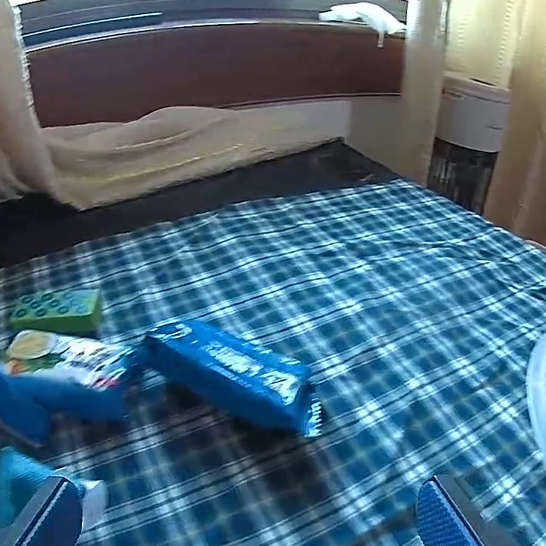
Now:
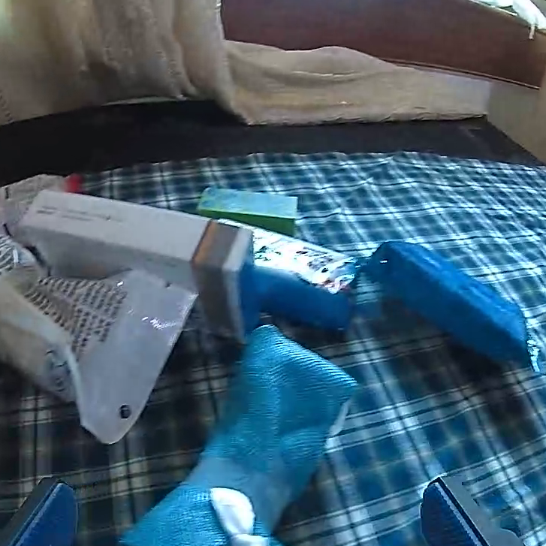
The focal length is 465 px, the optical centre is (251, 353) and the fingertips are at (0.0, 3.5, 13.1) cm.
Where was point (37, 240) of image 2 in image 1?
out of view
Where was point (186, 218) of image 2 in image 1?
out of view
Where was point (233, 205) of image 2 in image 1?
[43, 310]
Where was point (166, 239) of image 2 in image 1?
out of view
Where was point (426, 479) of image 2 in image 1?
out of view
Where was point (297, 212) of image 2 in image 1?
[102, 303]
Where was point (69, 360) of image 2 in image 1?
out of view
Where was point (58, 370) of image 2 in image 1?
out of view
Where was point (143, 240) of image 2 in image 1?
out of view
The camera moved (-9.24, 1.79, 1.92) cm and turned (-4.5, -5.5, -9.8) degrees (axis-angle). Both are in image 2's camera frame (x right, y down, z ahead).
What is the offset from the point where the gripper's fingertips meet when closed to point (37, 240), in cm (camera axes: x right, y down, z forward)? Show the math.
In image 1: out of view, so can't triangulate
Depth ~ 18.3 cm
Right of the camera ~ -9.3 cm
Down from the camera ~ -4.9 cm
From the fingertips = (right, down, depth) - fingertips = (-9.3, -4.9, 18.3) - (0.0, 3.5, 13.1) = (-9.3, -8.4, 5.2) cm
Would closing now pinch that exact spot? no
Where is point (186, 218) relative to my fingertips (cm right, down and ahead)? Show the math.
In image 1: out of view, so can't triangulate
Depth ~ 16.9 cm
Right of the camera ~ -2.5 cm
Down from the camera ~ -5.1 cm
From the fingertips = (right, down, depth) - fingertips = (-2.5, -5.1, 16.9) - (0.0, 3.5, 13.1) = (-2.5, -8.6, 3.8) cm
Would closing now pinch that exact spot? no
